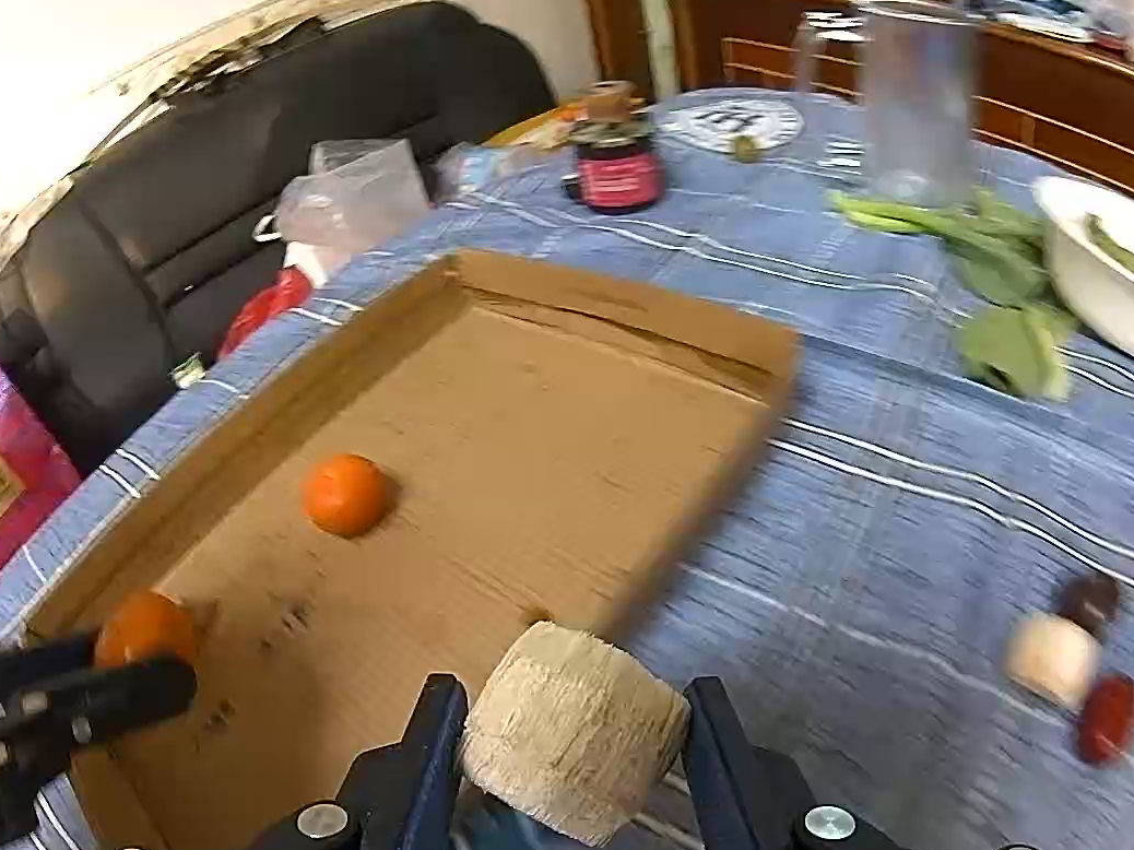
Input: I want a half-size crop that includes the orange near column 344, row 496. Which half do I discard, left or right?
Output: right
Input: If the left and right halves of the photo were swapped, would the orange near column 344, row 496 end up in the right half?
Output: yes
